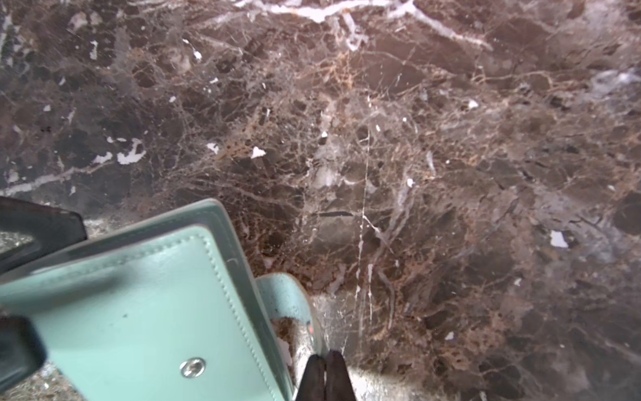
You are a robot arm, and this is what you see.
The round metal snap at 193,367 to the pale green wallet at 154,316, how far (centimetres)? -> about 2.6 cm
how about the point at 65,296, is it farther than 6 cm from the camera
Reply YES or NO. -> YES
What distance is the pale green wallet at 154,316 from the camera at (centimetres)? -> about 9.6 cm
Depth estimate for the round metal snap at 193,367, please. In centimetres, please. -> about 10.6 cm
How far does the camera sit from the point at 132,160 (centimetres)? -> about 17.3 cm
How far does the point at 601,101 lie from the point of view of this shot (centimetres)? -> about 12.0 cm
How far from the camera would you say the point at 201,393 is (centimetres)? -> about 11.0 cm
